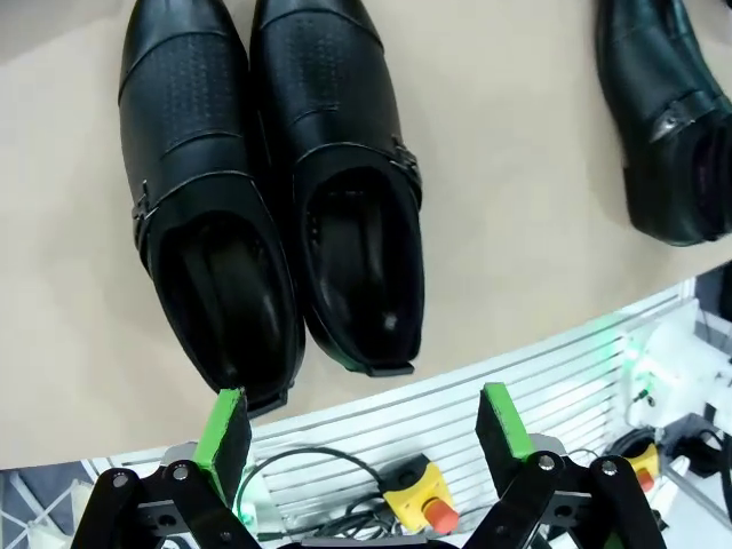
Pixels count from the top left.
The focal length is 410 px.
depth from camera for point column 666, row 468 about 0.663 meters
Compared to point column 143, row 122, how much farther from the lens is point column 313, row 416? about 0.297 meters
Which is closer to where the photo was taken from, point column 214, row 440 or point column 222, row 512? point column 222, row 512
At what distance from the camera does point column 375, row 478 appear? about 0.521 meters
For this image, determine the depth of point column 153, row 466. about 0.436 meters
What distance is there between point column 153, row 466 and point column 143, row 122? about 0.429 meters
